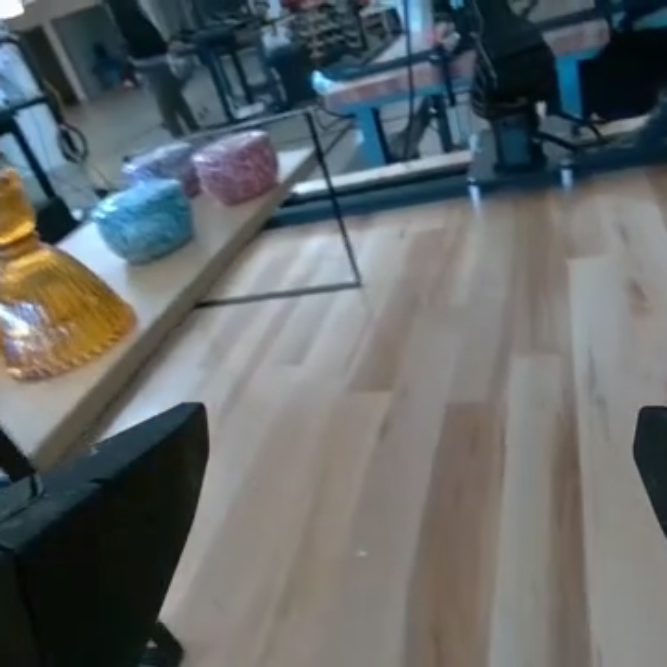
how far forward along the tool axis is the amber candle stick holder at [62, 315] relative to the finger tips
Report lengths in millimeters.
185 mm

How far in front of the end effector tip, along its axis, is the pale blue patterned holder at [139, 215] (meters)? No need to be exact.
0.29 m

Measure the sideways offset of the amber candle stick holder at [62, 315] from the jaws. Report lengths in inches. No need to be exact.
Left 6 in

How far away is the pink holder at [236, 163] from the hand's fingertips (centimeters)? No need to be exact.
38 cm

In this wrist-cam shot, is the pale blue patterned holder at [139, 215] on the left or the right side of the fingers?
Left

